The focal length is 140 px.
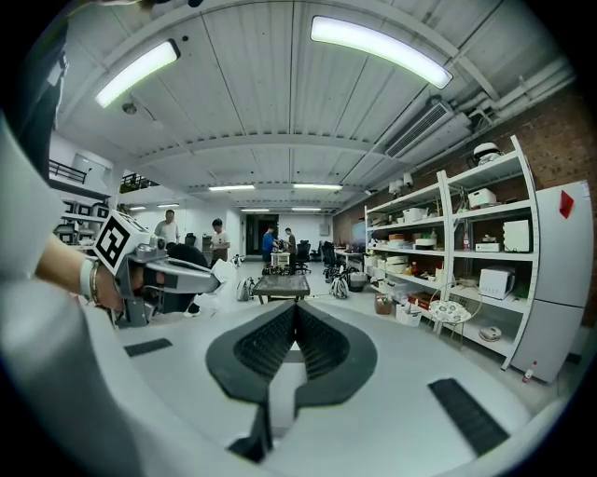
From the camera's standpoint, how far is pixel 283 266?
405.4 centimetres

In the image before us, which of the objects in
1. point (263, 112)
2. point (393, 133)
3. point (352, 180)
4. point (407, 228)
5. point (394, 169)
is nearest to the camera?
point (263, 112)

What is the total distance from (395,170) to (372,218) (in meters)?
1.311

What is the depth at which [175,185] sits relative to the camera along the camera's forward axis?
3.479 m

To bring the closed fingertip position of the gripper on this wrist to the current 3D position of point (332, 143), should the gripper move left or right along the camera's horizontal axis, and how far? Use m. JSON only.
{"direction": "right", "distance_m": 0.568}

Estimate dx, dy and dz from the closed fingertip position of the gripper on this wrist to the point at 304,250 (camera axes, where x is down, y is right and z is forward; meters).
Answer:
(0.490, 0.210, 4.784)

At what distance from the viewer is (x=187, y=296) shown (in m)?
0.169

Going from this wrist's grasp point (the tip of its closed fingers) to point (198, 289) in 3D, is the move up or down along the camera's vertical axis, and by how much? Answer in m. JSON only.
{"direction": "down", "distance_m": 0.021}

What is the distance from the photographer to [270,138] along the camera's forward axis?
2006mm

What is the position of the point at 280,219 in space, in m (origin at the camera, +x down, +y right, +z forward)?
(-0.584, -0.705, 5.337)

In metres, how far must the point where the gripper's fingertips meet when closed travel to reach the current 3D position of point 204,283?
0.135

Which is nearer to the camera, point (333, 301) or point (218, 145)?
point (218, 145)

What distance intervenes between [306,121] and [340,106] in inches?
21.52

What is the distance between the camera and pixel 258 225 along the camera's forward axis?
5618 millimetres

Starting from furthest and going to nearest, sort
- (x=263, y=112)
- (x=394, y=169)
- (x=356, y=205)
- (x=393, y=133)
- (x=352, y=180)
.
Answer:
(x=356, y=205) > (x=352, y=180) > (x=394, y=169) > (x=393, y=133) > (x=263, y=112)

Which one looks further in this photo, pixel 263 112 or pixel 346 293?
pixel 346 293

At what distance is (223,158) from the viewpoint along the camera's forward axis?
262.5 cm

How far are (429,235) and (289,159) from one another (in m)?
2.958

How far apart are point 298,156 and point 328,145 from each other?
823 mm

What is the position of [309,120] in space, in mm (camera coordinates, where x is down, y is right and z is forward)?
(-1683, 155, 1743)

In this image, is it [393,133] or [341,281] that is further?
[341,281]

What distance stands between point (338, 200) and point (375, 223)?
2464 mm

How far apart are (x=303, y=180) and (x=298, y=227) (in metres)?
1.993

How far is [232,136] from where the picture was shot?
1970 millimetres

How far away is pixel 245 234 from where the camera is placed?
562.0 centimetres

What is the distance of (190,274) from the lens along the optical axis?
156mm

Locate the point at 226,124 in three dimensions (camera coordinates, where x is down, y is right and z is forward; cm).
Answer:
(-168.0, -110.2, 167.9)
